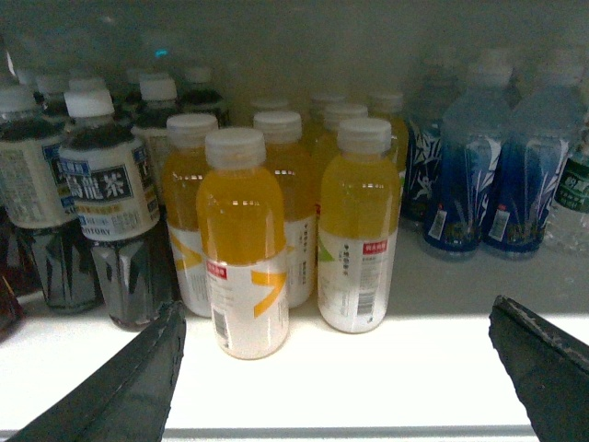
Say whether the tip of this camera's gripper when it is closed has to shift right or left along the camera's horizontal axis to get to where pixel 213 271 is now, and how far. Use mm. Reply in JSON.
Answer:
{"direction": "left", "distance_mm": 75}

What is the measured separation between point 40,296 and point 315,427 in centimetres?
30.7

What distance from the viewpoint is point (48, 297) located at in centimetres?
35.0

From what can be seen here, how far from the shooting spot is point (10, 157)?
11.33 inches

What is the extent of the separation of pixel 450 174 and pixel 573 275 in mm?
184

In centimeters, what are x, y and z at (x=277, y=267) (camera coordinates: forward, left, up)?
(28.0, 1.9, -2.9)

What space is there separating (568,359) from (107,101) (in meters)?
0.31

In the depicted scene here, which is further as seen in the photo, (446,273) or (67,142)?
(446,273)

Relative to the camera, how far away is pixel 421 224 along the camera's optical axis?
19.64 inches

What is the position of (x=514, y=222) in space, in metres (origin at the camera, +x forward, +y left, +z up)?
(0.433, -0.250, 0.009)

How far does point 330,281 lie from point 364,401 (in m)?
0.10

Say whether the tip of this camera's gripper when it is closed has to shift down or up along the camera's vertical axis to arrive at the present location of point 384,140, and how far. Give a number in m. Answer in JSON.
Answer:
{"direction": "up", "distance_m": 0.089}

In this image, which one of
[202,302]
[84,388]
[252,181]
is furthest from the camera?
[202,302]

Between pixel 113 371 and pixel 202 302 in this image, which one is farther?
pixel 202 302

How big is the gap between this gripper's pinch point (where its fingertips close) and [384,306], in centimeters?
25.2

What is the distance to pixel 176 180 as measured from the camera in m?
0.29

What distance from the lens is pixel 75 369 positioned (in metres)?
0.30

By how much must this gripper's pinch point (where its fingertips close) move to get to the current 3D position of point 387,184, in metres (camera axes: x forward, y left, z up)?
(0.181, -0.056, 0.058)

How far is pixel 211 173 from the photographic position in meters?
0.26

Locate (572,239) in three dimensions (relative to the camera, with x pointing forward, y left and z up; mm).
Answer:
(454, -334, -12)

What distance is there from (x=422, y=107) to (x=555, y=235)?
233mm

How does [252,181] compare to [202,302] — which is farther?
[202,302]

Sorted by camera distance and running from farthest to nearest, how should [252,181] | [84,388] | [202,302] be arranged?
[202,302], [252,181], [84,388]

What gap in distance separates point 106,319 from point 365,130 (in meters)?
0.29

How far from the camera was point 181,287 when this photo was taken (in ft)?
1.13

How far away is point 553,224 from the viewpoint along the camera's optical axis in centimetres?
46.0

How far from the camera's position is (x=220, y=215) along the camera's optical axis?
0.25 metres
